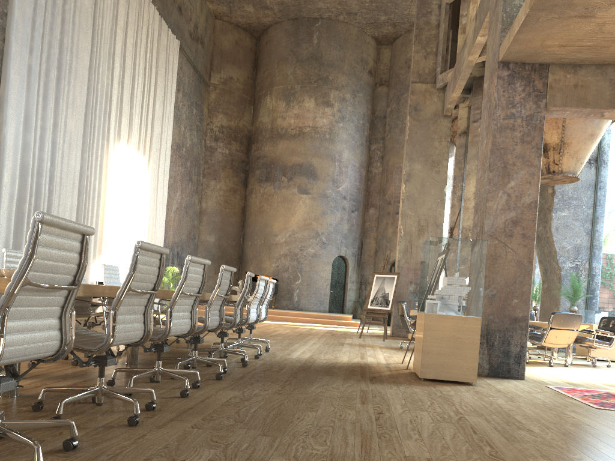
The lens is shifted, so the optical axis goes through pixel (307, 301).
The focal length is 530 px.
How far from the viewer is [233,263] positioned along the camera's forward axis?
2186 cm

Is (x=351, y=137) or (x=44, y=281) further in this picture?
(x=351, y=137)

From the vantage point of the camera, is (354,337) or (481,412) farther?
(354,337)

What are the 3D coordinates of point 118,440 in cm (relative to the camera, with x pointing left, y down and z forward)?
(94, 69, 261)

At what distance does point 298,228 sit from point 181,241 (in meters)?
4.41

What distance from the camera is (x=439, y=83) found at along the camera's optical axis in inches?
517

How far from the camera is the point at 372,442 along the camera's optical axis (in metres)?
2.95

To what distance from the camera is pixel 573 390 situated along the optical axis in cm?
573

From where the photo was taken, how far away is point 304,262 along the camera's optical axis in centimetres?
2019

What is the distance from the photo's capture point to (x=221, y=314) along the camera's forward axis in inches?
200

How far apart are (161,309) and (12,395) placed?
14.5m

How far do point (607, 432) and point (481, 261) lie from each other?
2073 inches

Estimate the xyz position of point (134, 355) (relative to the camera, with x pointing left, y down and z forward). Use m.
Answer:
(1.71, 0.53, 5.22)

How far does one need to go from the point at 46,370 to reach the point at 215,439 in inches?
97.4

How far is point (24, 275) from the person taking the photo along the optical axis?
196 centimetres

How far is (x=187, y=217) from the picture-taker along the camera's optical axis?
63.4 ft

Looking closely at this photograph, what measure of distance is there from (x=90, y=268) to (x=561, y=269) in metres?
11.2

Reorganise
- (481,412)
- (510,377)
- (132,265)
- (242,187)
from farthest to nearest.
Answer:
(242,187), (510,377), (481,412), (132,265)

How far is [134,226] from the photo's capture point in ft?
47.8

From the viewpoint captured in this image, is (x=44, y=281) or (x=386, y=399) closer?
(x=44, y=281)

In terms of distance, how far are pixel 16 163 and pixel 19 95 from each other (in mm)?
1217

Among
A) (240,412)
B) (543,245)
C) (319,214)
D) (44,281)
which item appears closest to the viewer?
(44,281)

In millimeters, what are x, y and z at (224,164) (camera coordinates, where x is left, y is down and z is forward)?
(3322, -5517, 21233)
